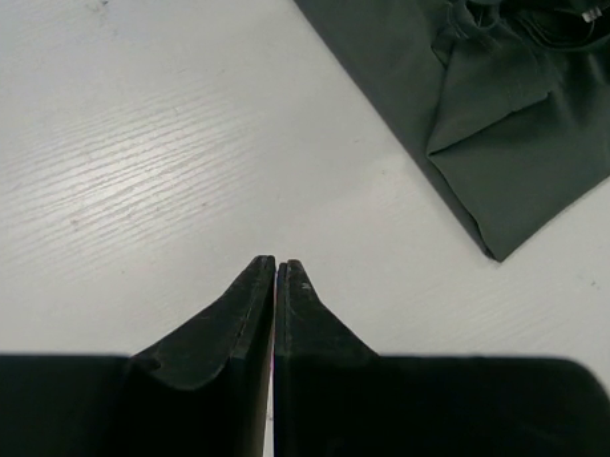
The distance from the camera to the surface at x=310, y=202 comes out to 321 mm.
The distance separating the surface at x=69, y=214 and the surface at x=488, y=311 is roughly 261 mm.
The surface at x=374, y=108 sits 332 mm from the camera.
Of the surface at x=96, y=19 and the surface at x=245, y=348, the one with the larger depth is the surface at x=96, y=19.
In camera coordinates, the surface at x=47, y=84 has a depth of 310 mm.
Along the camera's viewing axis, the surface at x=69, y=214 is 304 mm out.
